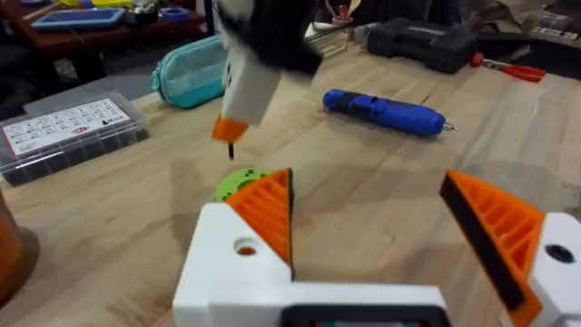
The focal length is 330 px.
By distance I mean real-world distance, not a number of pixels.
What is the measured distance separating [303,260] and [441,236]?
16.4 cm

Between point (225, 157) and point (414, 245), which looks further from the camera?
point (225, 157)

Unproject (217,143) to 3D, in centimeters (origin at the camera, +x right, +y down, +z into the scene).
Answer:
(-11.1, -3.6, 51.8)

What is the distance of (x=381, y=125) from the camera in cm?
57.1

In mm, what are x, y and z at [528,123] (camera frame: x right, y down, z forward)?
(432, -78, 592)

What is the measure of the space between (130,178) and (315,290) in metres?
0.40

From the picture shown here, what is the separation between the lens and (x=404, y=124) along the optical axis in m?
0.54

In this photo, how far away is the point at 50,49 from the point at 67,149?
1.02 metres

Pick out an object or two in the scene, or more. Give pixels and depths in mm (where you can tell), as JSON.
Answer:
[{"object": "clear parts box", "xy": [68, 132]}, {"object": "teal pouch", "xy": [191, 73], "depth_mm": 600}]

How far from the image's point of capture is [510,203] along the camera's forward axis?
0.473ft

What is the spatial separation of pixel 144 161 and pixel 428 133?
439 millimetres

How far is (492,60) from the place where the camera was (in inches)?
31.95

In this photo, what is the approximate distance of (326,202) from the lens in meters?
0.42

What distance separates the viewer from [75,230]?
1.229 ft

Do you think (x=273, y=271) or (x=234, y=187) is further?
(x=234, y=187)

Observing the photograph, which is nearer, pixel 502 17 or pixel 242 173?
pixel 242 173

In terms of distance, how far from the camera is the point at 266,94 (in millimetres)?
266

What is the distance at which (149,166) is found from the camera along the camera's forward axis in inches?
18.53
